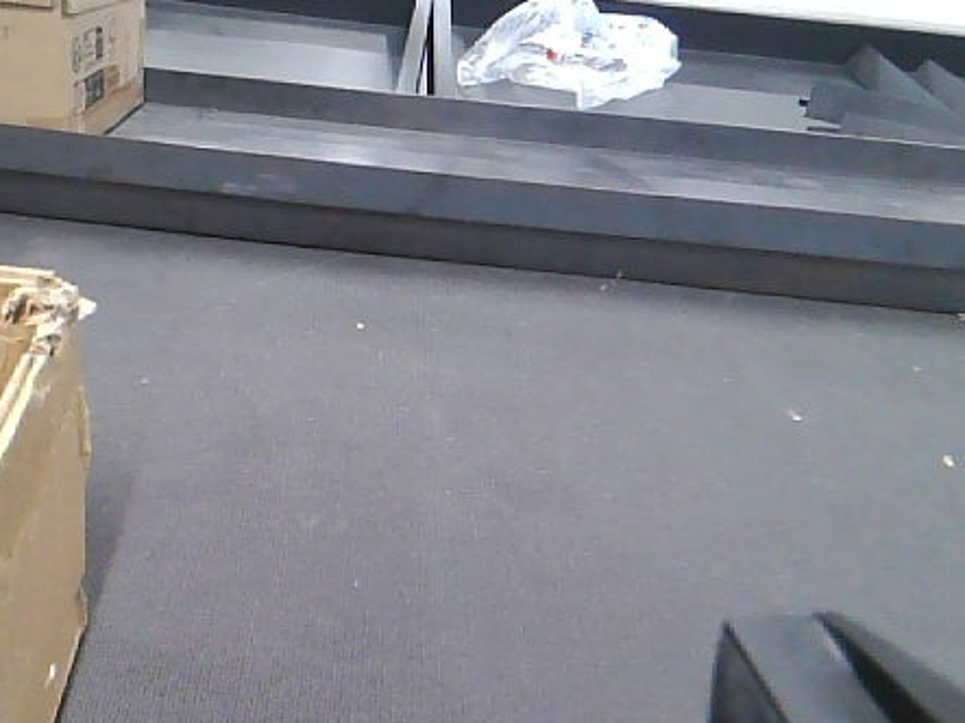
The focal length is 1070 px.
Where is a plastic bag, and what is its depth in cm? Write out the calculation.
Position in the image: (554, 42)
Endpoints: (486, 33), (679, 69)
Size in pixels = √((679 − 486)² + (69 − 33)²) = 196 px
Physical size ≈ 28.8 cm
Depth = focal length × physical size / size in pixels = 1070 × 28.8 / 196 = 157.2 cm
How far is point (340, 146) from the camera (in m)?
1.064
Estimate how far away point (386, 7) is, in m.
1.752
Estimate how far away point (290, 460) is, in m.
0.650
